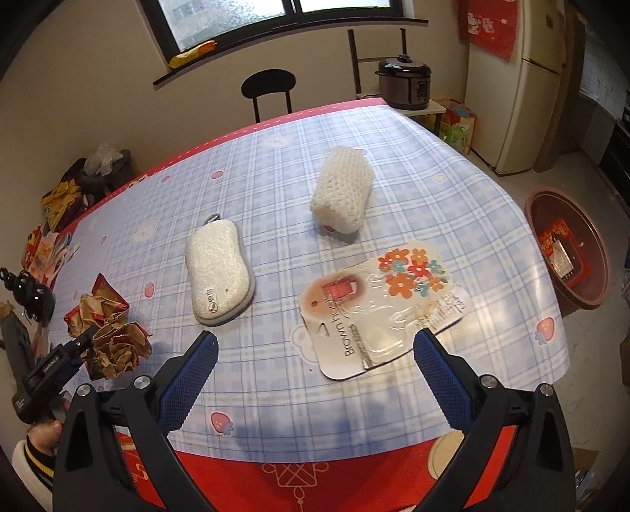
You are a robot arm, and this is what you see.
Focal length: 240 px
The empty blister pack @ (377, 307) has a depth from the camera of 23.2 cm.
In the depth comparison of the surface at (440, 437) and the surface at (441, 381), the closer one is the surface at (441, 381).
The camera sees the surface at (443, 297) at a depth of 22.5 cm.
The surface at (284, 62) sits 95.0 cm from the camera.
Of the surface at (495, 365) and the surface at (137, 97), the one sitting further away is the surface at (137, 97).
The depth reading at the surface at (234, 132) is 52.6 cm.
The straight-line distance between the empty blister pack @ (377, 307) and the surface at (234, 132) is 54.0 cm.
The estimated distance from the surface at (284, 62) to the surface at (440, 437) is 147.4 cm.
